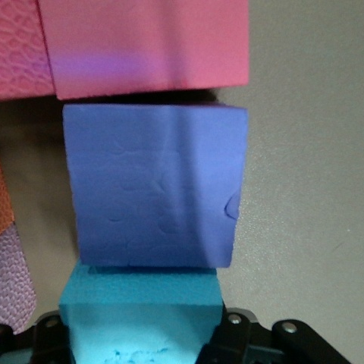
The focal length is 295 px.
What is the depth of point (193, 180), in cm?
9.8
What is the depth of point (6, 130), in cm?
15.4
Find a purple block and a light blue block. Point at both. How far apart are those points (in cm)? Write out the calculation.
Purple block: at (154, 186), depth ≈ 9.9 cm
Light blue block: at (138, 314), depth ≈ 10.9 cm
Gap in the image plane ≈ 4.9 cm
Depth gap = 10.9 − 9.9 = 1.0 cm
Total distance = √(gap in the image plane² + depth gap²) = √(4.9² + 1.0²) = 5.0 cm
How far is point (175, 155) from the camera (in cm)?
9.5
